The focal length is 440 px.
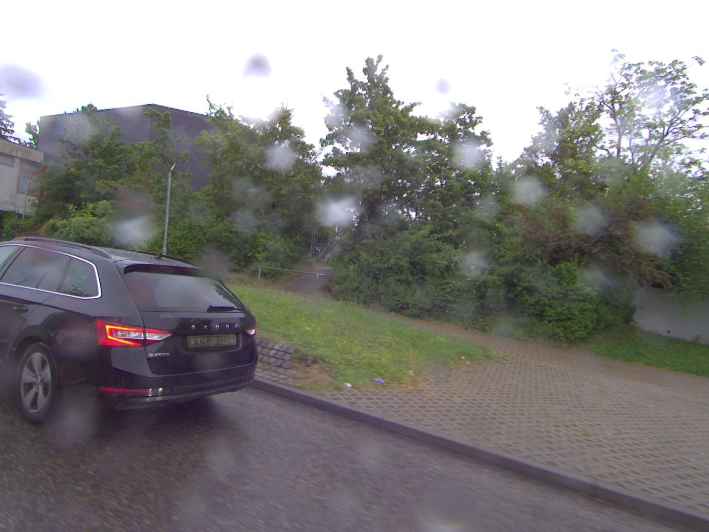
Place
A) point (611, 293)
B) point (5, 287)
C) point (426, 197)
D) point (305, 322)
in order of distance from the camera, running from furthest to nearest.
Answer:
point (426, 197), point (611, 293), point (305, 322), point (5, 287)

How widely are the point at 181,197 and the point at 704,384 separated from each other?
72.2 feet

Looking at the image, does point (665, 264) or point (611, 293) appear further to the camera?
point (611, 293)

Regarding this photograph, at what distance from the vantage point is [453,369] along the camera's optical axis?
25.5 feet

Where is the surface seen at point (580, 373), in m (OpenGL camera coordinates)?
(4.91, -2.24, -9.40)

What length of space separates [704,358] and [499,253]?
23.9ft

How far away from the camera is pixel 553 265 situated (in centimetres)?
1494

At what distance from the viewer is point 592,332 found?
49.4 feet

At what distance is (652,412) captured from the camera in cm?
647

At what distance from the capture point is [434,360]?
319 inches

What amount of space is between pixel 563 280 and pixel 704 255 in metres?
6.68

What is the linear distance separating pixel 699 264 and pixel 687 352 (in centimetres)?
484

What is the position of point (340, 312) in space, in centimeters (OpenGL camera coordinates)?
(-31, -101, -972)

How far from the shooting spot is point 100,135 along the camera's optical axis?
24.3m

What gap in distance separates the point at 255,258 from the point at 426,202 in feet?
27.9

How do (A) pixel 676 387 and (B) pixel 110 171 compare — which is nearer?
(A) pixel 676 387

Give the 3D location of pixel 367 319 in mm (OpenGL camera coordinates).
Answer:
(290, -1205, -10177)

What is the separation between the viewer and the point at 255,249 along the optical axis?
21095 millimetres

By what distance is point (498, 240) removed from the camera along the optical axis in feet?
58.9

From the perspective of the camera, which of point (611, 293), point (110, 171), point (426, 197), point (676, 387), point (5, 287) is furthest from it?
point (110, 171)

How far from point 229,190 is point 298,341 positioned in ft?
65.6

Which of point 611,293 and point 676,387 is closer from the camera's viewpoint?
point 676,387

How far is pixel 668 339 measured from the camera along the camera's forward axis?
54.5 feet
